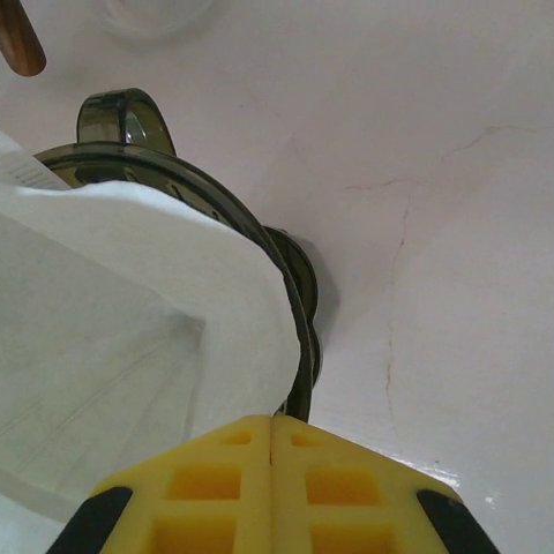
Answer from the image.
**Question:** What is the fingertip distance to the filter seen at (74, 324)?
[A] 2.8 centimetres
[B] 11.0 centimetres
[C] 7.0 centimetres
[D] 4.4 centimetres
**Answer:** C

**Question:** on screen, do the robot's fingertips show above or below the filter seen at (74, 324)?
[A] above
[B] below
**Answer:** B

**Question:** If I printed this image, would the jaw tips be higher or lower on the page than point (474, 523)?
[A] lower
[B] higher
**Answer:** B

